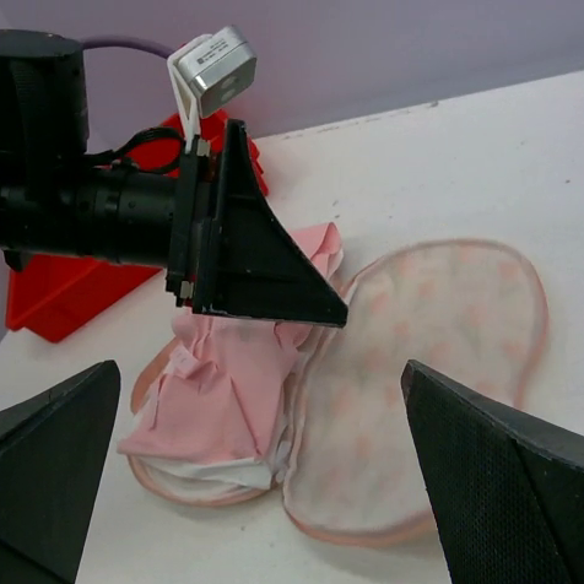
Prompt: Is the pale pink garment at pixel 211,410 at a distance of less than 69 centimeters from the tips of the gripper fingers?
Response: Yes.

